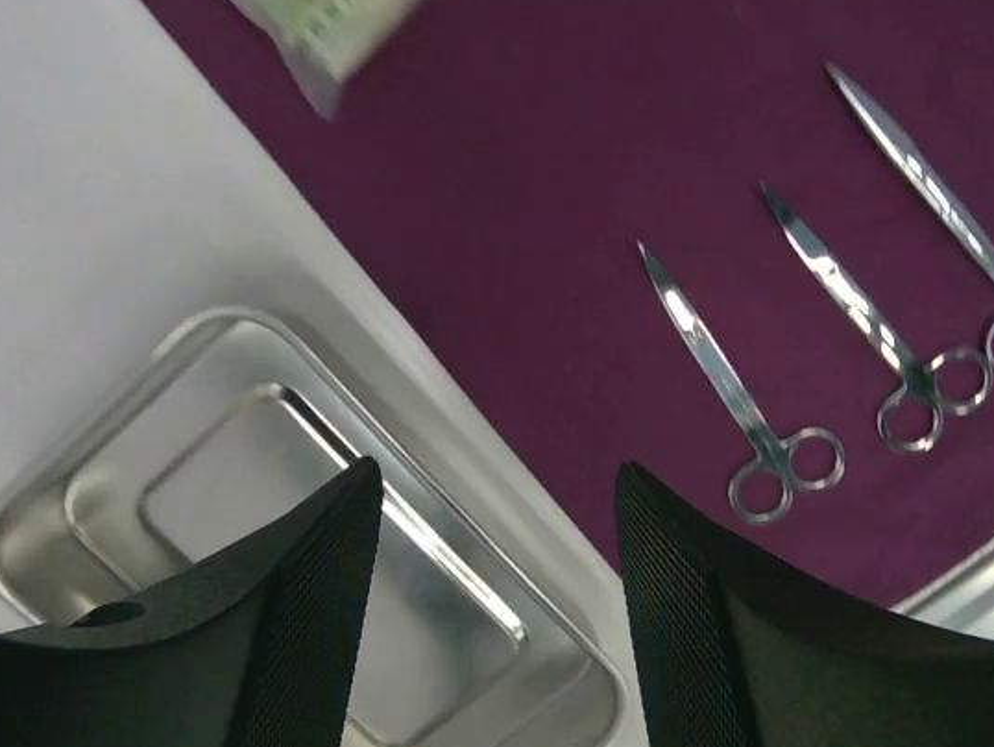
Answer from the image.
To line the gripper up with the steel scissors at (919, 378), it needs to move 0.179 m right.
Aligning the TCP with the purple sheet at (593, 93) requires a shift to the right.
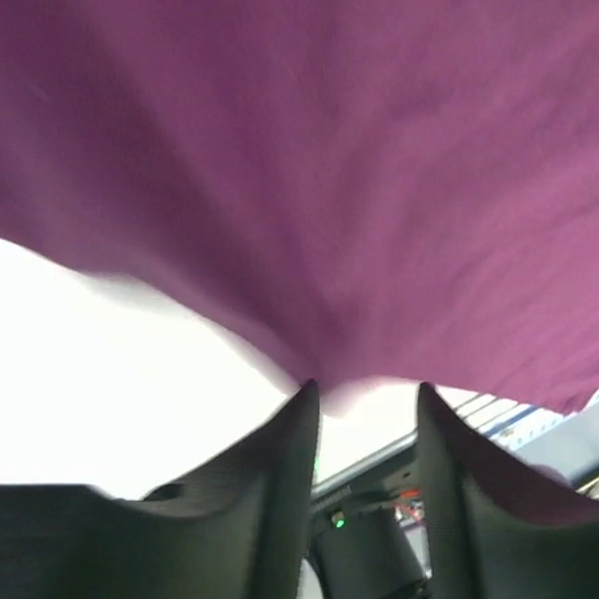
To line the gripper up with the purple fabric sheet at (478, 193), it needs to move 0.038 m right.
